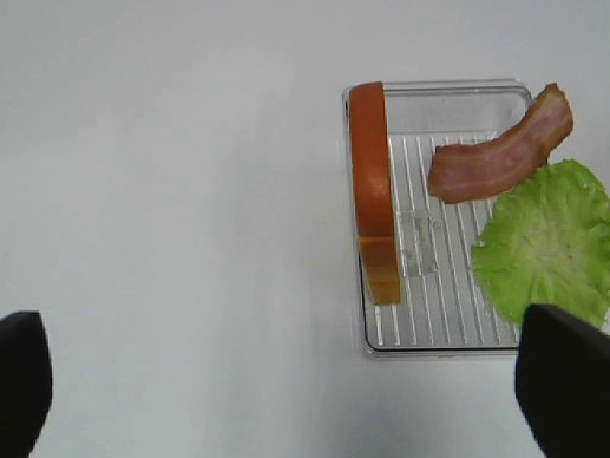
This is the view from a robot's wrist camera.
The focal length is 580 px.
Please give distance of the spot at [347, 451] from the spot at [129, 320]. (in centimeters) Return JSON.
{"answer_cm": 16.4}
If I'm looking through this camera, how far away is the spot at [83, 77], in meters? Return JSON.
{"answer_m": 0.474}
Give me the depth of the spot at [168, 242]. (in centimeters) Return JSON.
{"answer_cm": 41.7}
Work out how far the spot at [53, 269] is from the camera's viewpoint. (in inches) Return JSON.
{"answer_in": 16.0}
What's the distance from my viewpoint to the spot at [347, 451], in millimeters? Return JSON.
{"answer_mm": 366}
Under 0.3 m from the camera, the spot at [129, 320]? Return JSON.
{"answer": false}
